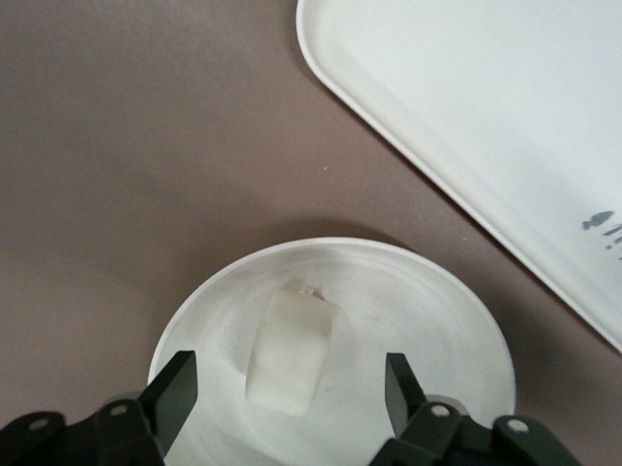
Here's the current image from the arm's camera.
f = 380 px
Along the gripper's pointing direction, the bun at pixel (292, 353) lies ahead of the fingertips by 0.7cm.
